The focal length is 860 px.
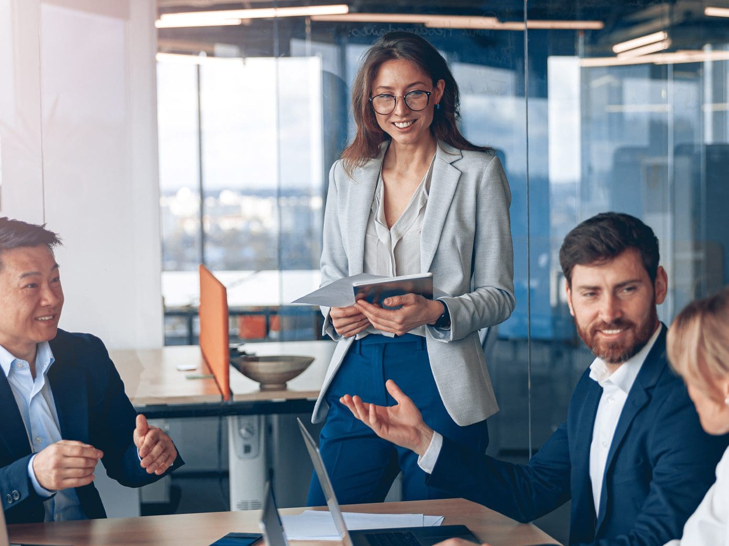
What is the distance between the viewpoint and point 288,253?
3.59 m

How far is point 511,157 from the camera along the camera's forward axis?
12.3ft

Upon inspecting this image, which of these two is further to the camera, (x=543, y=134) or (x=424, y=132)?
(x=543, y=134)

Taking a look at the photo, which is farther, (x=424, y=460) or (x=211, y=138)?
(x=211, y=138)

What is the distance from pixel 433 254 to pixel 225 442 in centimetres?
174

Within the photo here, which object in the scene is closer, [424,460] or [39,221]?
[424,460]

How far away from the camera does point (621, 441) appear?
1.46m

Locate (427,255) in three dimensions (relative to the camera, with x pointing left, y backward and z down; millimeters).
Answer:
(-155, -2117, -43)

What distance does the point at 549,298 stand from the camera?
3.90 meters

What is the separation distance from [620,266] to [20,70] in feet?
7.94

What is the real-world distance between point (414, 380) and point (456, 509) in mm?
493

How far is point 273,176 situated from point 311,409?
3.29ft

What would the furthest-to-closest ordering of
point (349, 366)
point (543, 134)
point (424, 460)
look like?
1. point (543, 134)
2. point (349, 366)
3. point (424, 460)

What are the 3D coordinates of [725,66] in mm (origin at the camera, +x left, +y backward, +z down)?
(-1592, -3793, -913)

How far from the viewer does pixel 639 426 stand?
144 centimetres

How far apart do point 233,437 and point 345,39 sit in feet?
5.54

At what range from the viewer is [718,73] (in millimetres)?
3800

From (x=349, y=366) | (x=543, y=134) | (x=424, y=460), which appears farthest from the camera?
(x=543, y=134)

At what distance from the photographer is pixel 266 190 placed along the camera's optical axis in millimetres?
3548

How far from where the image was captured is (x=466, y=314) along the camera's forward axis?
6.62 feet

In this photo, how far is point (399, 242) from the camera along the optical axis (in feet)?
7.10

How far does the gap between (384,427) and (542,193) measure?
8.16ft

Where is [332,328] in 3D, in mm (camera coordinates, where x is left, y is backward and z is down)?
(85, -2257, 147)
